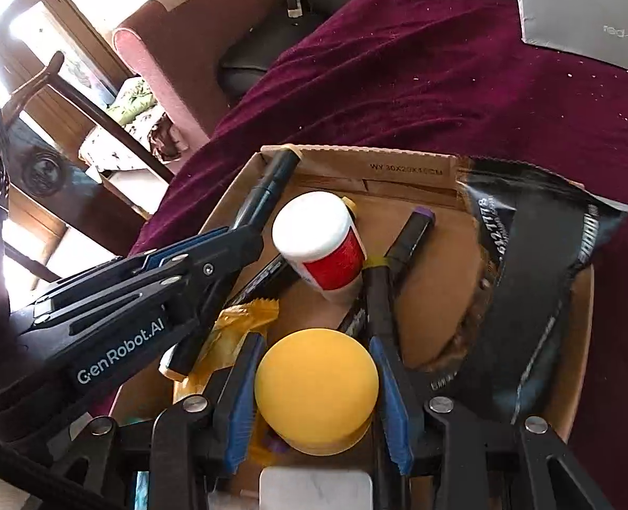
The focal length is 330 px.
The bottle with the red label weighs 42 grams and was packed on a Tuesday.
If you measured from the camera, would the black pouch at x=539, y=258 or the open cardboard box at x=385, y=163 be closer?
black pouch
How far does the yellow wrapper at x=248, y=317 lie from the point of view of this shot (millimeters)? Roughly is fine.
152
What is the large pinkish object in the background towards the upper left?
It is a piece of upholstered furniture that looks like an armchair or sofa.
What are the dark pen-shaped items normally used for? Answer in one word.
Drawing
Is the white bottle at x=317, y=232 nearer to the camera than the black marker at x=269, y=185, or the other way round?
white bottle
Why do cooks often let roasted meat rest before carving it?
Resting helps the meat hold on to its juices when it is cut.
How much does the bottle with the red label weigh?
42 grams
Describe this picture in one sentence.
Black robot grippers reach into an open cardboard box of assorted items, including markers, a round yellow-lidded object and a black pouch, on a dark red cloth.
